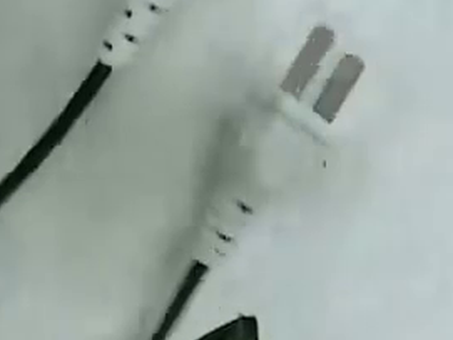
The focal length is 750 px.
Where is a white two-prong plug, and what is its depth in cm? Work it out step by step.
Pixel: (286, 136)
Edges: (198, 261), (351, 53)
Apparent size = √((351 − 198)² + (261 − 53)²) = 258 px
Actual size ≈ 5.8 cm
Distance = focal length × actual size ÷ apparent size = 750 × 5.8 ÷ 258 = 16.9 cm
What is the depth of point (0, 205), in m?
0.171
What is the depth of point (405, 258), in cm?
17.5
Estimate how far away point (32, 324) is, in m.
0.176
